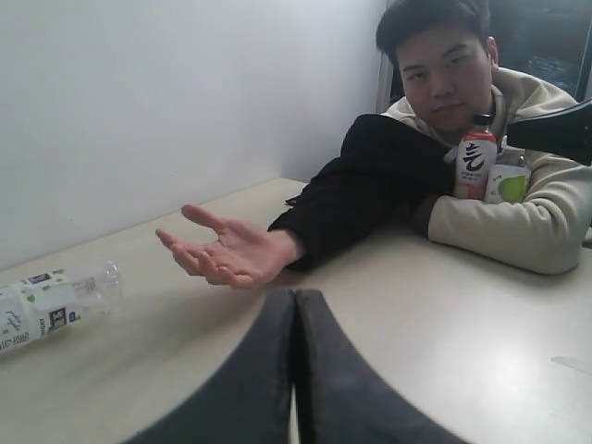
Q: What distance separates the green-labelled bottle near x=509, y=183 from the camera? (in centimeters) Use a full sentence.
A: Relative to the camera, the green-labelled bottle near x=509, y=183 sits at a depth of 75.3 centimeters.
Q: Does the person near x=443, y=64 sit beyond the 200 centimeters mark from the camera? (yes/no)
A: no
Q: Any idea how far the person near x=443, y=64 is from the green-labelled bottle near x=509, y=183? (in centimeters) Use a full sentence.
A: Between the person near x=443, y=64 and the green-labelled bottle near x=509, y=183, the distance is 22.3 centimeters.
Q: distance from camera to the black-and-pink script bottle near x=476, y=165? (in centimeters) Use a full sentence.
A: Relative to the camera, the black-and-pink script bottle near x=476, y=165 sits at a depth of 77.9 centimeters.
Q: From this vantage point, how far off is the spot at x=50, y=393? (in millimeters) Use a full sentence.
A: Measured from the camera, the spot at x=50, y=393 is 424 millimeters away.
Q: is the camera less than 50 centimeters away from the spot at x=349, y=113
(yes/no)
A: no
